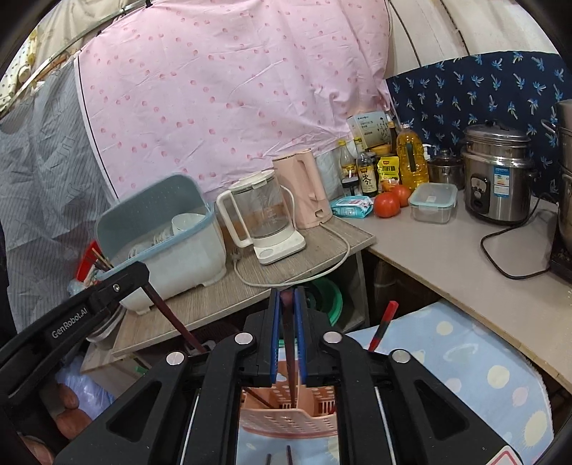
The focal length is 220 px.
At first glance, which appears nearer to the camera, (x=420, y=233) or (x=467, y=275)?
(x=467, y=275)

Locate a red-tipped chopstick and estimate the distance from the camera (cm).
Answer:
[383, 324], 18.5 cm

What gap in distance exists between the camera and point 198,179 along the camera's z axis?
71.5 cm

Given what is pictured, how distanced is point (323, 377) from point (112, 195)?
0.88 meters

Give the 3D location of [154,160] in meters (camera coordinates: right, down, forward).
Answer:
(-0.464, -0.281, 0.635)

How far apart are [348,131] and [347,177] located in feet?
0.76

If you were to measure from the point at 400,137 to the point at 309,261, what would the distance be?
540 mm

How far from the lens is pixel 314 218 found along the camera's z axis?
702 mm

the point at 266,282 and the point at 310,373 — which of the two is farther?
the point at 266,282

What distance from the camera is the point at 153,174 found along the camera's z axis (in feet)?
2.13

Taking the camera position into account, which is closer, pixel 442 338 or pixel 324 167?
pixel 442 338

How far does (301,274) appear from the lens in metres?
0.51

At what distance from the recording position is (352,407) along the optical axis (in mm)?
42

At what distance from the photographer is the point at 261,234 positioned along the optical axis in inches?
24.71

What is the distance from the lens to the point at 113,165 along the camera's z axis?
0.58m

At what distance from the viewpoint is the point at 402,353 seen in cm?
6.1

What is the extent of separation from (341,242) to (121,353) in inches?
27.14

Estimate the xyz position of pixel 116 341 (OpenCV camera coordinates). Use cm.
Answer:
(-50.4, 29.5, 45.7)
